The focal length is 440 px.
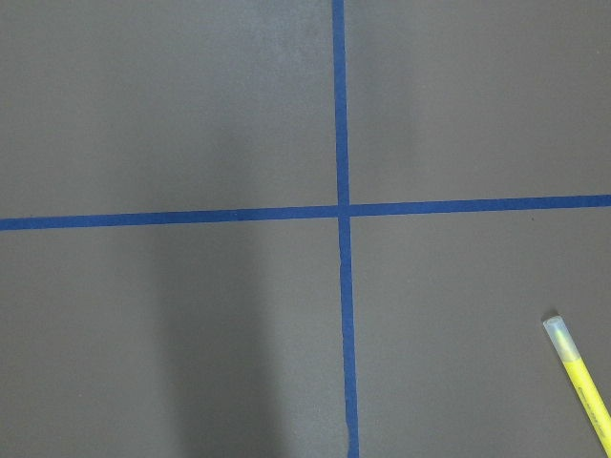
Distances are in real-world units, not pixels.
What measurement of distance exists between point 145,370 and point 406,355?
0.740ft

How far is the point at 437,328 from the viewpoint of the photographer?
14.89 inches

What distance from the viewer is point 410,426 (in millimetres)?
379

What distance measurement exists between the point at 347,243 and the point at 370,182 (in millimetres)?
56

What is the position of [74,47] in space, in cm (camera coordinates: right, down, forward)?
(-20.0, -15.7, 38.1)

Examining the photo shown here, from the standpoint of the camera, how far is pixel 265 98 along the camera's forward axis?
1.245ft

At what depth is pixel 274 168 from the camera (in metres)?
0.38

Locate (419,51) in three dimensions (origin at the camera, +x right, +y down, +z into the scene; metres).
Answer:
(0.098, -0.151, 0.378)

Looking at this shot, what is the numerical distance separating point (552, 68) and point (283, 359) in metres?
0.34

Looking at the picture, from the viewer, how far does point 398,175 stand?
0.38m

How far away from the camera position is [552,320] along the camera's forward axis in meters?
0.37

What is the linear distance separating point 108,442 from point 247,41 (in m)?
0.37

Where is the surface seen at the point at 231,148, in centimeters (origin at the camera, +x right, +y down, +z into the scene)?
(-6.4, -6.8, 38.0)

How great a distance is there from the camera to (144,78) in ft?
1.25

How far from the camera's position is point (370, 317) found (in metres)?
0.38

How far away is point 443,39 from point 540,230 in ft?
0.60

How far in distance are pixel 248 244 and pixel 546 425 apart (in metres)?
0.30

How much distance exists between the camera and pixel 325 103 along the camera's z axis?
37.9 centimetres
